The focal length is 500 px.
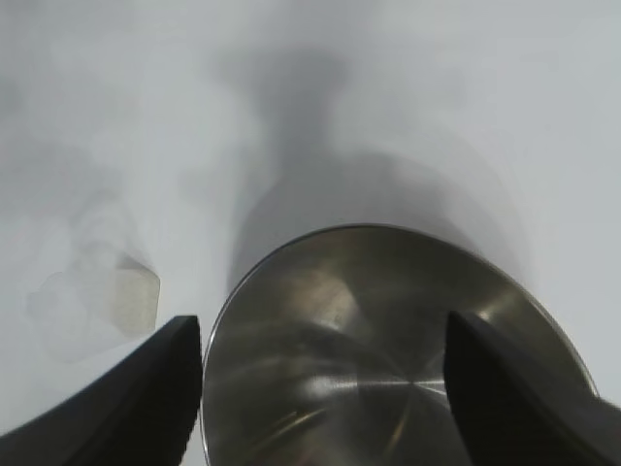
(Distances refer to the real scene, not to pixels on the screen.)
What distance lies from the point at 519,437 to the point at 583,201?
0.249 m

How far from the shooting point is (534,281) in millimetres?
299

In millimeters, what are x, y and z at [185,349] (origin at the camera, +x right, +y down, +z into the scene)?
(-28, 28, 107)

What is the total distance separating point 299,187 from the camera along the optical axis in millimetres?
363

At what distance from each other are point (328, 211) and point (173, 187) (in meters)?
0.137

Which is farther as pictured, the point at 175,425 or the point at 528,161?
the point at 528,161

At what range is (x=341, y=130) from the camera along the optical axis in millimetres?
354

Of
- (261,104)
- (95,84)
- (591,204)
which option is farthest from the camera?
(95,84)

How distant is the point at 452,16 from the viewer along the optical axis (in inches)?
13.02

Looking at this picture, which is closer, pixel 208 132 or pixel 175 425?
pixel 175 425

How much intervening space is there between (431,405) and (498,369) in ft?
0.801

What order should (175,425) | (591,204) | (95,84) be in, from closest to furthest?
(175,425) < (591,204) < (95,84)

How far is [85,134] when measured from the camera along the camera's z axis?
1.465 ft

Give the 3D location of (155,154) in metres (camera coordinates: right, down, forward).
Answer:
(-0.131, -0.056, 0.415)

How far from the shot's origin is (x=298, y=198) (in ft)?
1.189

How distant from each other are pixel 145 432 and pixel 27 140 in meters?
0.469

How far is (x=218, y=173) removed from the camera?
39.0 centimetres

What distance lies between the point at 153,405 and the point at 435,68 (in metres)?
0.297

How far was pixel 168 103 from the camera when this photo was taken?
41.4 cm

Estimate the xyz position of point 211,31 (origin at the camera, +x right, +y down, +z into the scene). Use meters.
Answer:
(-0.083, -0.154, 0.404)

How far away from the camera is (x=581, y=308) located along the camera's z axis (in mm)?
289

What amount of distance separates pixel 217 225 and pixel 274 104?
0.336ft

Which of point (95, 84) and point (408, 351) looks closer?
point (408, 351)
